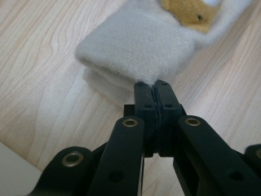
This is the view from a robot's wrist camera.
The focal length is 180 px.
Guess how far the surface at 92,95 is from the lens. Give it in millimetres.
170 mm
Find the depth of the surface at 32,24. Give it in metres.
0.185 m
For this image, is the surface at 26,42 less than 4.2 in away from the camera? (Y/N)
N
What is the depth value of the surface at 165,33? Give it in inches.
5.7 in
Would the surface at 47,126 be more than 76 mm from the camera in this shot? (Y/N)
Y
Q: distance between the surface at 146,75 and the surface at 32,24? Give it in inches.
5.7 in
